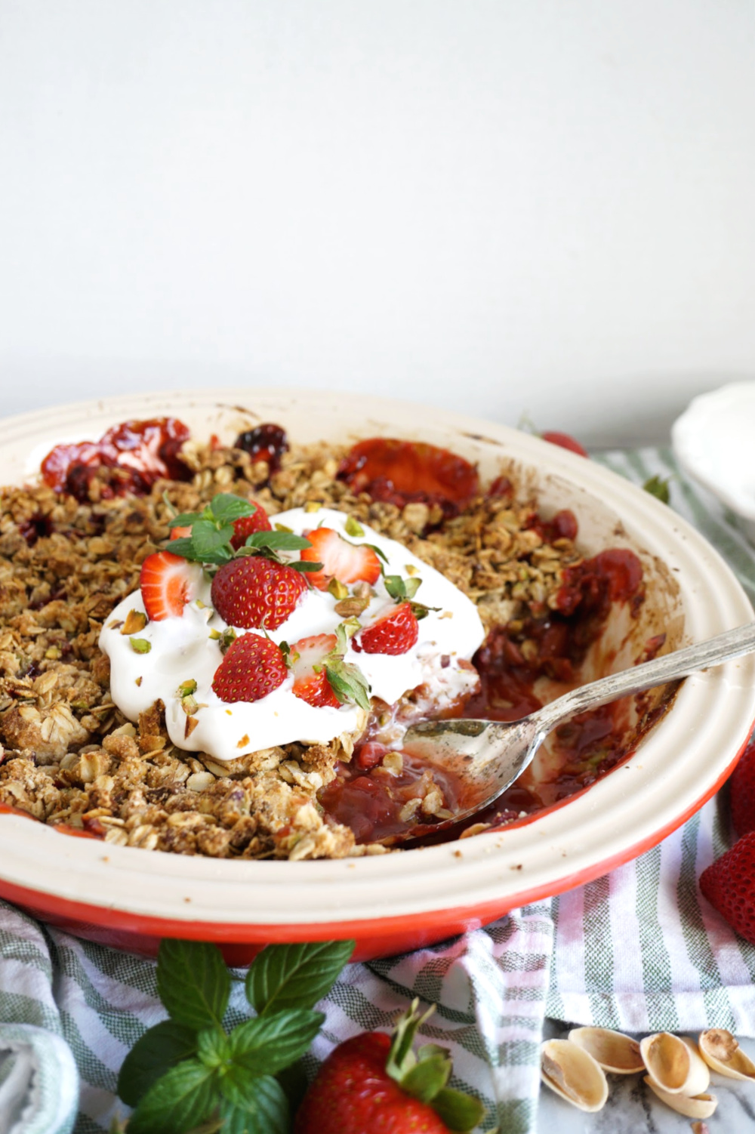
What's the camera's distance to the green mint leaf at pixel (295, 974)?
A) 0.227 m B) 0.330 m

B

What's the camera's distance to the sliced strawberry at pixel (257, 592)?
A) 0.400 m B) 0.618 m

A

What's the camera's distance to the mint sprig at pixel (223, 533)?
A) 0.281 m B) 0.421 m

B

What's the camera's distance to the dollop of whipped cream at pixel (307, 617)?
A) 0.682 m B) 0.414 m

B

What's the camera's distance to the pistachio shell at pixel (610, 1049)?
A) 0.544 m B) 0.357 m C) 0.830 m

B

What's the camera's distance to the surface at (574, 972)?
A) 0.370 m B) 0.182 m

A

